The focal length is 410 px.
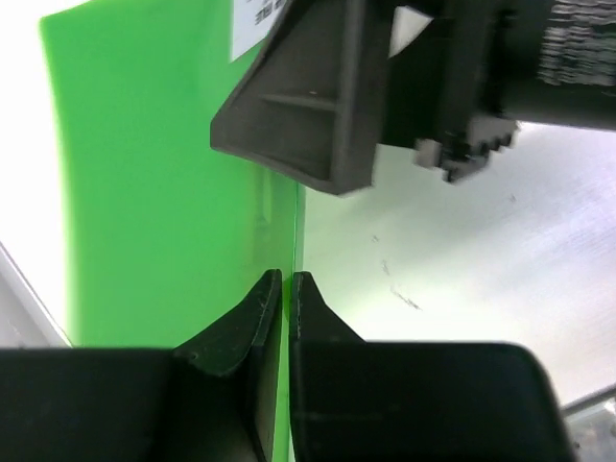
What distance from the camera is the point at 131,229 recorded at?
0.31 metres

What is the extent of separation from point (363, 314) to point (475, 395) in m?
0.27

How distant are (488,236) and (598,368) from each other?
0.380 ft

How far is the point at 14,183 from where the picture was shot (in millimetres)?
327

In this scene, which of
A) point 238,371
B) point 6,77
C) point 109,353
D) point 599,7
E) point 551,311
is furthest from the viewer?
point 6,77

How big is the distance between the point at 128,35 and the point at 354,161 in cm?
25.7

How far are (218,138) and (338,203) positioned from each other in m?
0.14

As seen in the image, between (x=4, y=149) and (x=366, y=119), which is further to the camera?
(x=4, y=149)

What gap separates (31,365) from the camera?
3.3cm

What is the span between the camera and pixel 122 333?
0.33m

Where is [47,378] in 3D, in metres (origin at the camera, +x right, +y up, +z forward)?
(-0.021, -0.012, 0.032)

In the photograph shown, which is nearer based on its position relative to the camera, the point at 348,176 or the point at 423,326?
the point at 348,176

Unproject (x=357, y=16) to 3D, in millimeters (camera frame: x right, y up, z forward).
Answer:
(12, 53, 99)

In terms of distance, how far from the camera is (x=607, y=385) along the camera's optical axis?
0.887 feet

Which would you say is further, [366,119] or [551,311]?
[551,311]

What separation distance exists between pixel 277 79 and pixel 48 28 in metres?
0.27

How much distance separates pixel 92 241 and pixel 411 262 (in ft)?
0.82

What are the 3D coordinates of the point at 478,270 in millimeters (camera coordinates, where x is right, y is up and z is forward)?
(115, -26, 274)

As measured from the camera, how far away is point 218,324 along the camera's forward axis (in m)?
0.09

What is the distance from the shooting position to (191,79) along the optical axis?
0.921ft

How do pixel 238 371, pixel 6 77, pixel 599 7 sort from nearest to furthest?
pixel 238 371 → pixel 599 7 → pixel 6 77

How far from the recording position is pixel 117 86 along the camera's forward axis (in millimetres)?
300

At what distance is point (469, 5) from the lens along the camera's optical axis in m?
0.11
